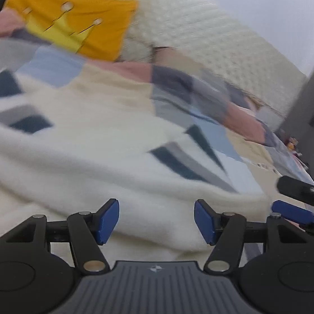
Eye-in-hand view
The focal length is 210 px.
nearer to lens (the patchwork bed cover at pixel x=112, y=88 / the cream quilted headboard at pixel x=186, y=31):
The patchwork bed cover
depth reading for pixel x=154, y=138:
16.9 inches
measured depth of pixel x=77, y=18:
27.2 inches
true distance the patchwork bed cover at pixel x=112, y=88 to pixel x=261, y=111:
38.7 inches
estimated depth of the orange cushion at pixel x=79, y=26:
27.5 inches
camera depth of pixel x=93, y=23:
28.2 inches
